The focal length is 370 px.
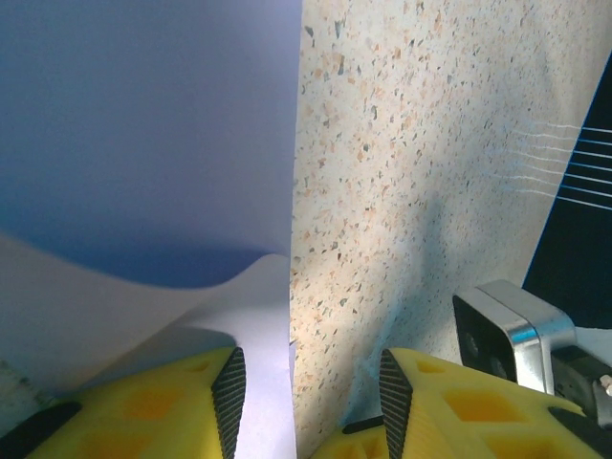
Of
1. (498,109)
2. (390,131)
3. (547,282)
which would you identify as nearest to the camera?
(390,131)

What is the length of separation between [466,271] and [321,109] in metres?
0.202

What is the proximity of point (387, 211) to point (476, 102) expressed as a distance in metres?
0.081

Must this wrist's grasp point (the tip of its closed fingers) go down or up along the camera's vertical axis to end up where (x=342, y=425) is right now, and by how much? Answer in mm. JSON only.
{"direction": "down", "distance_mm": 55}

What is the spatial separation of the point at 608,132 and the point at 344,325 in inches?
24.04

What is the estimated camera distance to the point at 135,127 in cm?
6.1

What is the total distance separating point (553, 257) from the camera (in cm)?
56.7

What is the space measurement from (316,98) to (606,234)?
2.067 ft

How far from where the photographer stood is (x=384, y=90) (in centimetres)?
11.3

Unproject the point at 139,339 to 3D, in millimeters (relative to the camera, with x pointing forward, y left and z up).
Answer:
(74, 33, -22)

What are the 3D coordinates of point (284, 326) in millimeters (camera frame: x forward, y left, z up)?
(107, 6, -28)

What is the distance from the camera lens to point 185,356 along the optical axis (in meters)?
0.083

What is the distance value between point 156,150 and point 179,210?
0.013 metres

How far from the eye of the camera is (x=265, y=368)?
0.350ft

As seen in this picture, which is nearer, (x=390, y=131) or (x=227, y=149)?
(x=227, y=149)

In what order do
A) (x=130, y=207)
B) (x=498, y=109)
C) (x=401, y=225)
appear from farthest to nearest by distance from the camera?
(x=498, y=109)
(x=401, y=225)
(x=130, y=207)

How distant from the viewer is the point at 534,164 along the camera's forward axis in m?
0.326

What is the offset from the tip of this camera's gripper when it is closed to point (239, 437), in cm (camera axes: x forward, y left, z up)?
(1.4, 2.1, -2.6)

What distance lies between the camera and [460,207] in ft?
0.668

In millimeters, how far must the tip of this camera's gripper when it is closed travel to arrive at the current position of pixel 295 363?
31

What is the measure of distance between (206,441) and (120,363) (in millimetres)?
24

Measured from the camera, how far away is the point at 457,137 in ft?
0.554

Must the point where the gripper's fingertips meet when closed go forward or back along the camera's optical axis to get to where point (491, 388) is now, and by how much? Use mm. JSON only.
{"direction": "back", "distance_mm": 25}

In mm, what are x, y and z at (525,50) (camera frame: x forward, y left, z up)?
(208, -124, 101)

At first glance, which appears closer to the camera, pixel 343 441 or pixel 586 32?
pixel 343 441

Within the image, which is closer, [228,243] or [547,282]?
[228,243]

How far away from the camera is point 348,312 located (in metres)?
0.140
